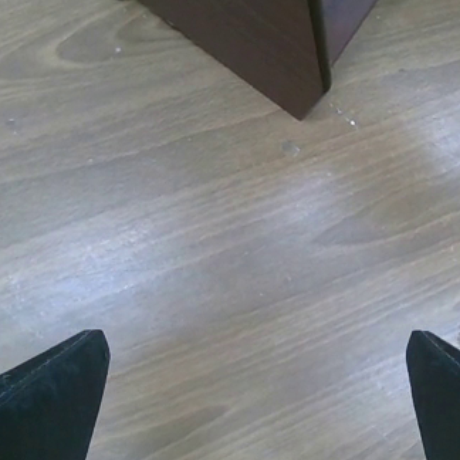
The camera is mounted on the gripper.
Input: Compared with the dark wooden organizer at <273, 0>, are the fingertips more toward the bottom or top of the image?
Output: bottom
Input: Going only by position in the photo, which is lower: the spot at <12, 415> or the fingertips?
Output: the spot at <12, 415>
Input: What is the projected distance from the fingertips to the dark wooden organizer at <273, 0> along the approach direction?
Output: about 6.2 inches
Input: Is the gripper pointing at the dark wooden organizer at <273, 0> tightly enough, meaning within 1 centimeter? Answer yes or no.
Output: no
